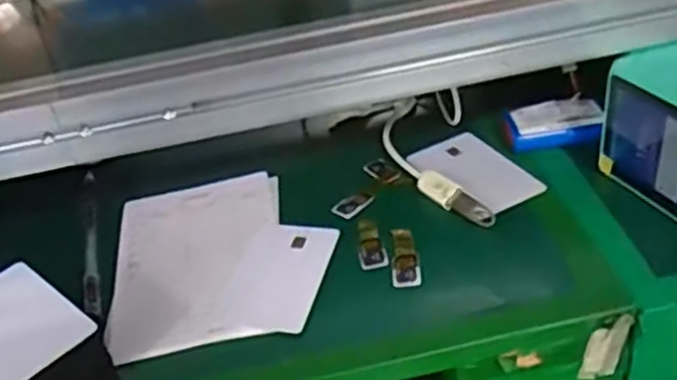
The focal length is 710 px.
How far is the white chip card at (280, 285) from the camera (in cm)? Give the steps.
Edge pixels: (225, 327), (339, 231)
True size: about 8.8 cm
Apparent size = sqrt((339 - 225)^2 + (327 - 231)^2) = 149 px
Distance = focal length * true size / apparent size = 710 * 8.8 / 149 = 41.9 cm
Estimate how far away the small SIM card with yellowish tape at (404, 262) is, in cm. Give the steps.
Edge pixels: (403, 228), (407, 287)
True size: about 3.5 cm
Apparent size = sqrt((407 - 403)^2 + (287 - 228)^2) = 59 px
Distance = focal length * true size / apparent size = 710 * 3.5 / 59 = 42.1 cm
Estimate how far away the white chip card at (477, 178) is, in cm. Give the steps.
Edge pixels: (407, 157), (546, 189)
True size: about 9.6 cm
Apparent size = sqrt((546 - 407)^2 + (189 - 157)^2) = 143 px
Distance = focal length * true size / apparent size = 710 * 9.6 / 143 = 47.7 cm
